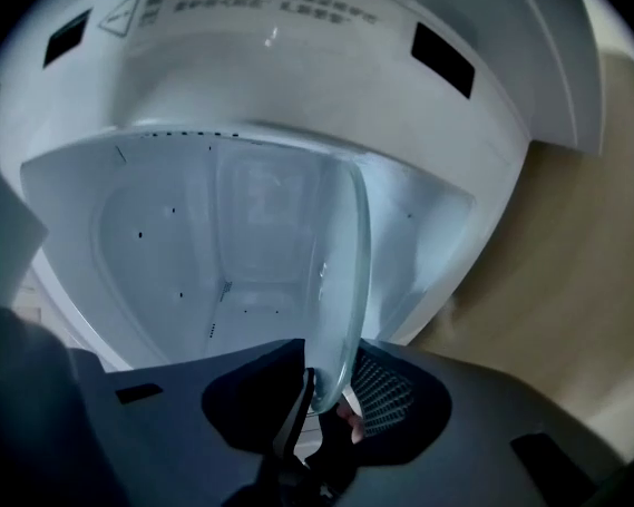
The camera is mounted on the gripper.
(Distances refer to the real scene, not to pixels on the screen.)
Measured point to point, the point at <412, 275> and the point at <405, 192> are 48 mm apart.
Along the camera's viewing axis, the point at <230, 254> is 325 mm out.
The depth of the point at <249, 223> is 307 mm.
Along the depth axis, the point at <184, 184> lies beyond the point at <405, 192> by 99 mm.
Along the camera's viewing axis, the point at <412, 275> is 80 mm out.
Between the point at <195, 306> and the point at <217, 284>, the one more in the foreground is the point at <195, 306>.
